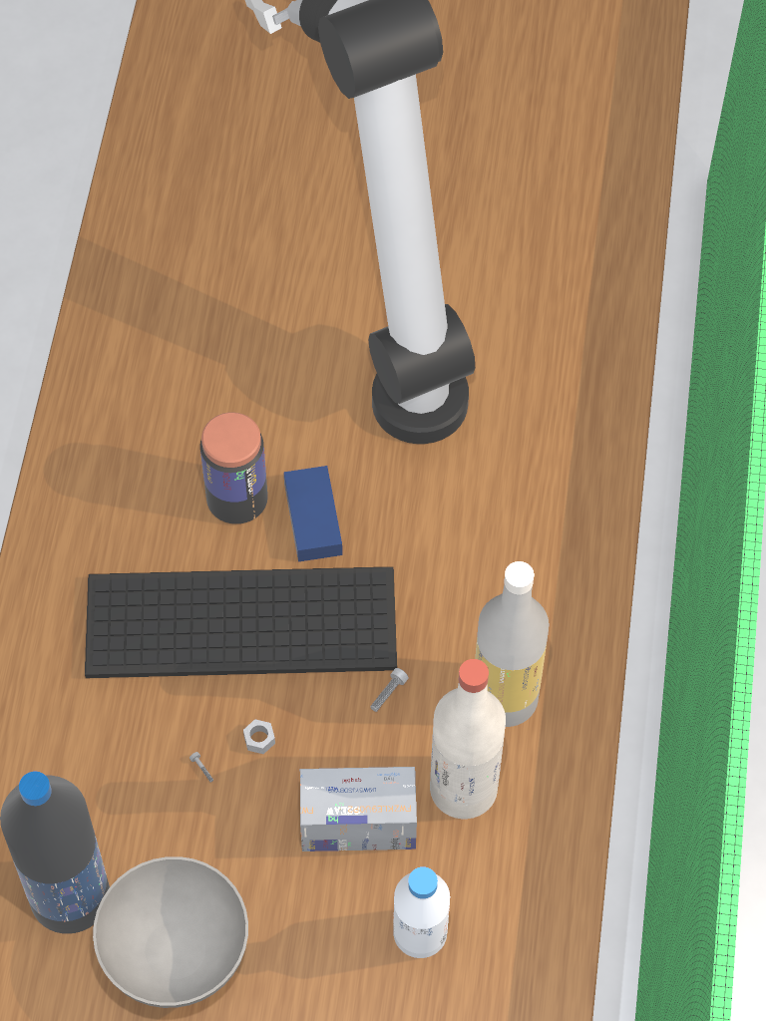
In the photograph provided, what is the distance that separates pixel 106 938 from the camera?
2498mm

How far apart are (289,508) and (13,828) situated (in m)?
0.603

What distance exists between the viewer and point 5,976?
2.517 meters

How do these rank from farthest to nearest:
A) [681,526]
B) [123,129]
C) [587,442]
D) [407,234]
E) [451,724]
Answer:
[681,526]
[123,129]
[587,442]
[407,234]
[451,724]

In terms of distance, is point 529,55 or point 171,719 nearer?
point 171,719

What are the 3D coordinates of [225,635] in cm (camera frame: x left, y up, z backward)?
(18.1, -14.4, -269.9)

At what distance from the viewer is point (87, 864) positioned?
241.5 centimetres

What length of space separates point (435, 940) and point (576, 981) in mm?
162

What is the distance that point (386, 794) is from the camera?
8.320 ft

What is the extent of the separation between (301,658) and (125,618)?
212 millimetres

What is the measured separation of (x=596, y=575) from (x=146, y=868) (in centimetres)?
64.1

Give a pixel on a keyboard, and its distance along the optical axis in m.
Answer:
(240, 622), 2.711 m

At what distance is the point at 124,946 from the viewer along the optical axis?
99.14 inches

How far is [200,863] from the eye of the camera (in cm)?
250.8

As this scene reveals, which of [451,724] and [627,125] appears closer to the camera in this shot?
[451,724]

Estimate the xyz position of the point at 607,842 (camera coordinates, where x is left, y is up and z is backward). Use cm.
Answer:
(-24.9, -36.8, -259.5)

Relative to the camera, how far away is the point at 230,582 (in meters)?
2.733

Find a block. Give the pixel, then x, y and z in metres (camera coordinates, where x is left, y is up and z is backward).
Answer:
(312,513), at (0.083, -0.004, -2.764)

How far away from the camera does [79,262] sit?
2975 millimetres
